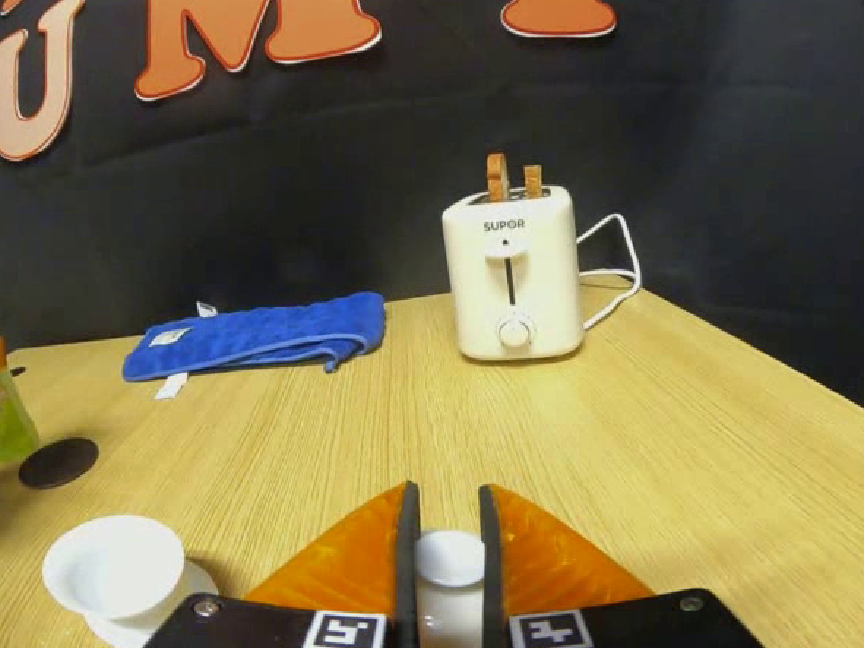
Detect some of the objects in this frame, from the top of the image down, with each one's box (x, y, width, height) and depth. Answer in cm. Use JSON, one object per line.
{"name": "white toaster", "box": [442, 186, 143, 175], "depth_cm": 41.2}
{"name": "blue towel", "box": [123, 291, 261, 91], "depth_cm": 52.6}

